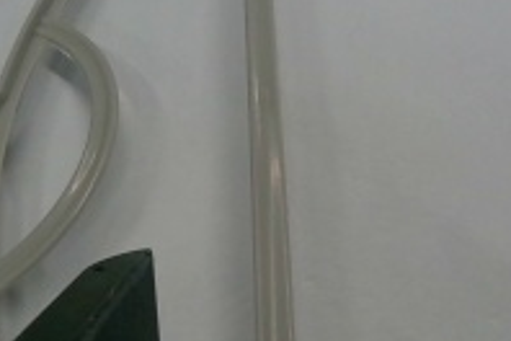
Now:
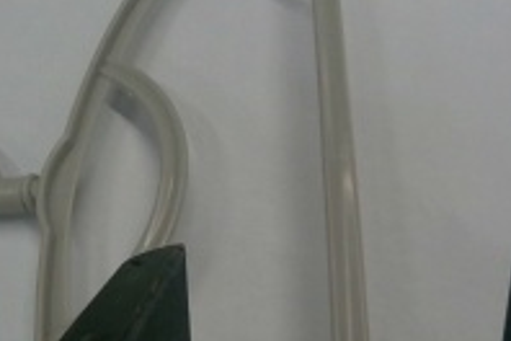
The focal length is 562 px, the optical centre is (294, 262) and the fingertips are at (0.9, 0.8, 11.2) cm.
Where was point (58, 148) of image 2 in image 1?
out of view
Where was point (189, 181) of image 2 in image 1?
[123, 135]
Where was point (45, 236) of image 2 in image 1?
out of view
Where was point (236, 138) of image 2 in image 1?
[171, 94]
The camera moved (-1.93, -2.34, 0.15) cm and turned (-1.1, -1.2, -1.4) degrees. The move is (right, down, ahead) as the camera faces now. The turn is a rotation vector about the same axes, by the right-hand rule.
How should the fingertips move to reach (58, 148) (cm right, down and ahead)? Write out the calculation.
In image 1: out of view, so can't triangulate
Estimated depth ~ 20.1 cm
Right of the camera = (x - centre x) * depth / focal length = (58 - 294) * 20.1 / 562 = -8.4 cm
Down from the camera = (y - centre y) * depth / focal length = (148 - 262) * 20.1 / 562 = -4.1 cm
Offset = (right, down, depth) - fingertips = (-8.4, -4.1, 20.1) - (0.9, 0.8, 11.2) = (-9.3, -4.9, 8.9) cm
Between the fingers? no
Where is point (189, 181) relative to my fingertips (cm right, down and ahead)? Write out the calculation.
In image 1: (123, 135)
Lens distortion: small
Corrected for the turn = (123, 135) rotated by (1.1, 1.2, 1.4) degrees = (138, 120)
Shift in y = 120 - 181 = -61 px
Pixels from centre = 120 - 262 = -142 px
Depth = (focal length * move down - pixels from centre * move ahead) / shift = (562 * (-2.34) - (-142) * 0.15) / (-61) = (-1315.08 - (-21.3)) / (-61) = -1293.78 / (-61) = 21.2 cm
Right of the camera = (x - centre x) * depth / focal length = (189 - 294) * 21.2 / 562 = -4.0 cm
Down from the camera = (y - centre y) * depth / focal length = (181 - 262) * 21.2 / 562 = -3.1 cm
Offset = (right, down, depth) - fingertips = (-4.0, -3.1, 21.2) - (0.9, 0.8, 11.2) = (-4.9, -3.9, 10.0) cm
Between the fingers? no
